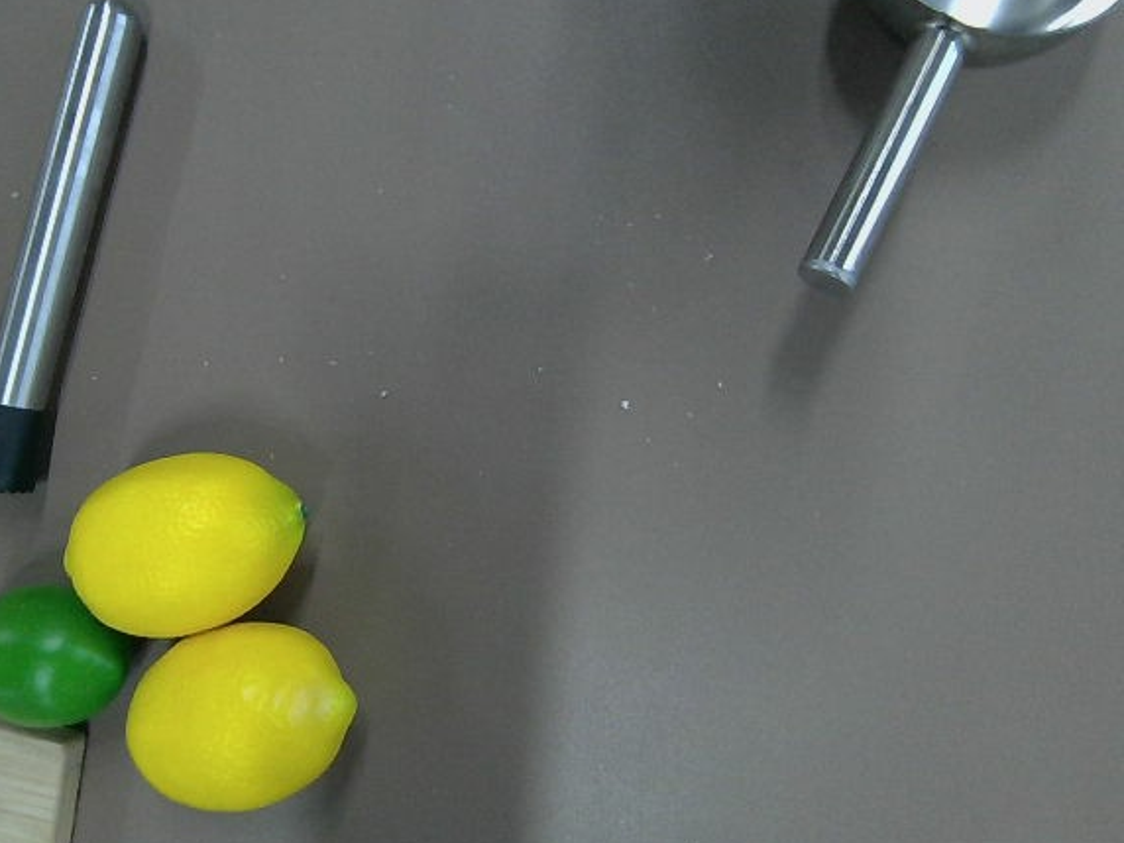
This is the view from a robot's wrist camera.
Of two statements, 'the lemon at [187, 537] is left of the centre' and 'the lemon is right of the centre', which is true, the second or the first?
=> the first
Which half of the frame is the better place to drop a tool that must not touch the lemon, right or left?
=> right
